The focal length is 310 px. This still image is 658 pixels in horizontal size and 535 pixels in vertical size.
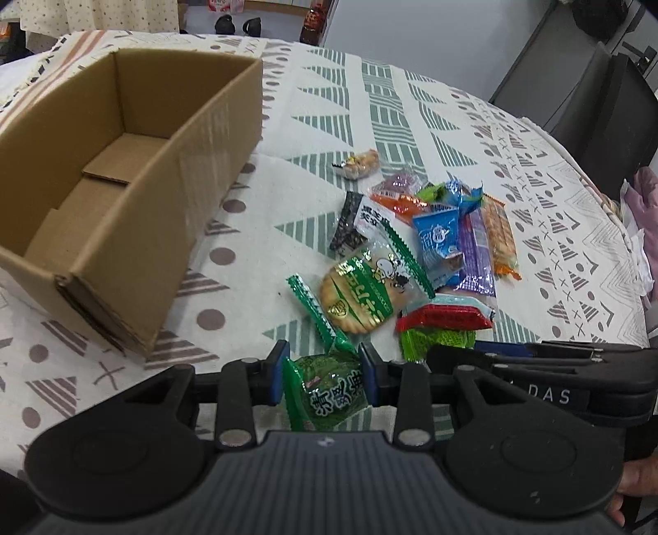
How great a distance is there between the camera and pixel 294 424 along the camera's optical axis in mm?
126

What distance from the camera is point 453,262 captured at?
20.6 centimetres

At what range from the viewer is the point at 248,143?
208 millimetres

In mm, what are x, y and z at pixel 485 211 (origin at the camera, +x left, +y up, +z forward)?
(-166, 65, 283)

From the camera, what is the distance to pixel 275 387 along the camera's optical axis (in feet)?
0.340

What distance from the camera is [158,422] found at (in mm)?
58

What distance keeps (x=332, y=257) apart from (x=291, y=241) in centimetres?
3.3

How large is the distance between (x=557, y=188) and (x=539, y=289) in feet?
0.912

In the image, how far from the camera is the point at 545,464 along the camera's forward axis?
41 millimetres

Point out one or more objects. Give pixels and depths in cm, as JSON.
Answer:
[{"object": "dark green packet", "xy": [329, 395], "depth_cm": 12.6}, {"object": "bed cover", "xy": [370, 103], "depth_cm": 37.4}]

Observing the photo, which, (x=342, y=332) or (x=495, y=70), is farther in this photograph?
(x=495, y=70)

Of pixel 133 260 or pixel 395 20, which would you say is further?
pixel 395 20

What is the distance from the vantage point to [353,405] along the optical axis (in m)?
0.129

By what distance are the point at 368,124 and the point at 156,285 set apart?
0.317m

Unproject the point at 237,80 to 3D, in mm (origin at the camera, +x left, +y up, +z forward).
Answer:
(53, 116, 152)

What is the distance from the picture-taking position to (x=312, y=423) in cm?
12.4

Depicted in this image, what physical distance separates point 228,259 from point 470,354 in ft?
0.541

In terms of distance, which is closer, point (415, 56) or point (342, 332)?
point (342, 332)
